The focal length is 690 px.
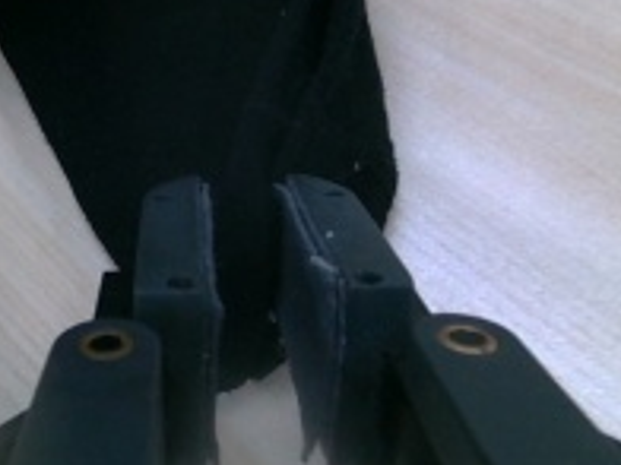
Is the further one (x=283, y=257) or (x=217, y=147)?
(x=217, y=147)

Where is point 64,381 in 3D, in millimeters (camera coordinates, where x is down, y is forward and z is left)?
(14, 61, 22)

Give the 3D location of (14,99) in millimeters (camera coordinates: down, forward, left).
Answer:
(-31, 152, 69)

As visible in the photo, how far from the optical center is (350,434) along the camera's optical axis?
0.263 ft

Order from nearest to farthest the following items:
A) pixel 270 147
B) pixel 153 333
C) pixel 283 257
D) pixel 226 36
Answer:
pixel 153 333 < pixel 283 257 < pixel 270 147 < pixel 226 36

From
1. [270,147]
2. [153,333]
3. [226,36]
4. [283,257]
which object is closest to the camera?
[153,333]

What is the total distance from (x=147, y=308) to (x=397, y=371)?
0.028 m

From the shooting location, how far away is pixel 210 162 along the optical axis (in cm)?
12.6

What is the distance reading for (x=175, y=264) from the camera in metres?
0.078

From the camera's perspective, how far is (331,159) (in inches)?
4.72

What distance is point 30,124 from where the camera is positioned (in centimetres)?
14.9

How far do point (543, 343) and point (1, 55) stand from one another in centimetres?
13.2

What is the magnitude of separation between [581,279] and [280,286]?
0.186 ft

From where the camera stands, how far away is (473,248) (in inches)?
5.13

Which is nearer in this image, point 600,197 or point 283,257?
point 283,257

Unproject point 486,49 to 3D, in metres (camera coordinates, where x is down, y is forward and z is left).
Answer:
(-0.037, 0.143, -0.034)

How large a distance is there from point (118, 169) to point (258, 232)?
38 millimetres

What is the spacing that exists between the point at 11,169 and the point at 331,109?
0.074 meters

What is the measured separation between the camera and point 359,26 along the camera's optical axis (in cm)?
13.8

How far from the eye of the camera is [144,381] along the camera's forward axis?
0.205ft

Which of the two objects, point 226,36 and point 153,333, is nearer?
point 153,333

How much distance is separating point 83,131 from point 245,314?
0.061 metres

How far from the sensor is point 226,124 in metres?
0.129
